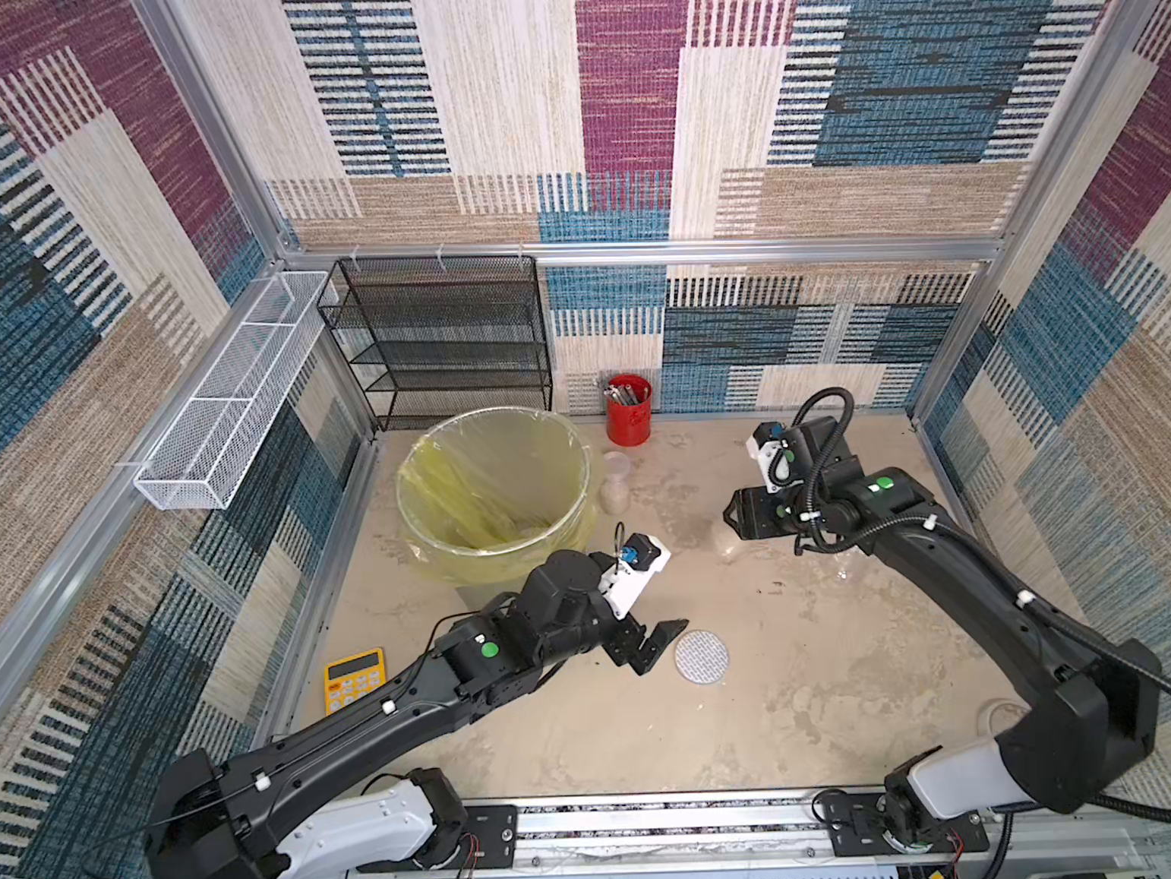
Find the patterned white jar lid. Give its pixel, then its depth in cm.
(701, 656), 89.3 cm
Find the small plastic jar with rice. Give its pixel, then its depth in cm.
(615, 491), 104.1 cm
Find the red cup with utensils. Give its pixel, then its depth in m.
(628, 396), 1.058 m
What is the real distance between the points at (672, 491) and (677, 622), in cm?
45.1
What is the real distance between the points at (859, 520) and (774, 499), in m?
0.161
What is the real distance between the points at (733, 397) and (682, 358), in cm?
16.2
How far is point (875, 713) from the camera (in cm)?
85.2
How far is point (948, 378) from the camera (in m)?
1.167
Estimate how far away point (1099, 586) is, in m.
0.808
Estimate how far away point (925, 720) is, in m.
0.848
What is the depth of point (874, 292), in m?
1.053
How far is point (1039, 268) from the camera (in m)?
0.907
